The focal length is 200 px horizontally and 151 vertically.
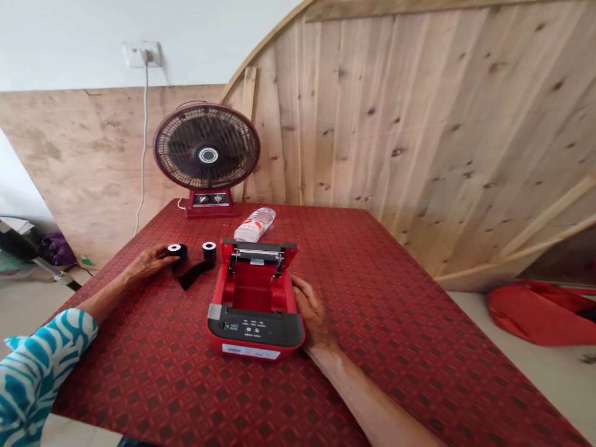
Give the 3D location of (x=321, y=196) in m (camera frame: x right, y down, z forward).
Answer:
(0.089, -0.154, 0.966)

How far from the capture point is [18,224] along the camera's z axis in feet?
2.367

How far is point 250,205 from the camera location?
0.733 m

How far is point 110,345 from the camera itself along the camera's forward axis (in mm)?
230

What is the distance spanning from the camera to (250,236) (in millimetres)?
503

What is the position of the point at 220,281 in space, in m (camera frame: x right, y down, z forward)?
(-0.121, 0.128, 0.309)

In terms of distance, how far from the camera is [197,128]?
543 millimetres

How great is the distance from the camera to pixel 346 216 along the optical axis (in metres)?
0.782

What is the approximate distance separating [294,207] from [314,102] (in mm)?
460

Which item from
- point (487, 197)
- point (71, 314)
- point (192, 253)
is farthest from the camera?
point (487, 197)

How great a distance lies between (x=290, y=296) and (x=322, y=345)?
0.281 ft

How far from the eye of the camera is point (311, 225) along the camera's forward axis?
690mm

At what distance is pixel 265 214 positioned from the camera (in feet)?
1.928

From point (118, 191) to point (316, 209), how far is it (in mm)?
907

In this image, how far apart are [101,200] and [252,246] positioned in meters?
0.999

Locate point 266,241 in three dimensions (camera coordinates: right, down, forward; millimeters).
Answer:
(-84, 65, 559)

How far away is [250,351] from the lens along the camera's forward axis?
0.836 feet

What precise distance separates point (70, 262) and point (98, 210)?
25.99 inches

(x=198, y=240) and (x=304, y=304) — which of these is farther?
(x=198, y=240)

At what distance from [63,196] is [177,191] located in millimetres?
612

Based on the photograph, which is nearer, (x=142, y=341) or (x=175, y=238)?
(x=142, y=341)

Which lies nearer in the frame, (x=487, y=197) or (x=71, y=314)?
(x=71, y=314)

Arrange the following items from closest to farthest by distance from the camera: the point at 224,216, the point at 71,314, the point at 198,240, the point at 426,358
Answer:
1. the point at 71,314
2. the point at 426,358
3. the point at 198,240
4. the point at 224,216
